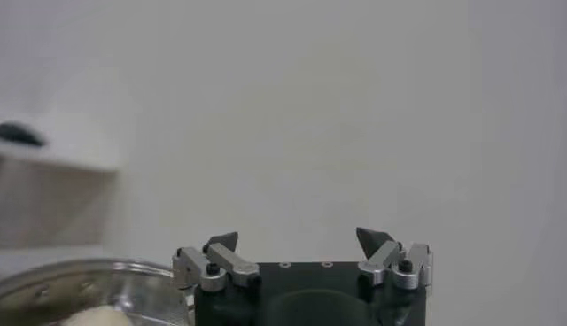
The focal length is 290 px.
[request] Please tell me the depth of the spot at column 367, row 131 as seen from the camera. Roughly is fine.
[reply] Close to 57 centimetres.
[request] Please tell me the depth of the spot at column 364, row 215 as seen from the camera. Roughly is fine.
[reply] Close to 56 centimetres.
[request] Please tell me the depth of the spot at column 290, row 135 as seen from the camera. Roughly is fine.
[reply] Close to 62 centimetres.
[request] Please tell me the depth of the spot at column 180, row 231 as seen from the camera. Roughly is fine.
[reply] Close to 70 centimetres.
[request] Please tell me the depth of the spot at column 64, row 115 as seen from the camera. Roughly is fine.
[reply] Close to 95 centimetres.
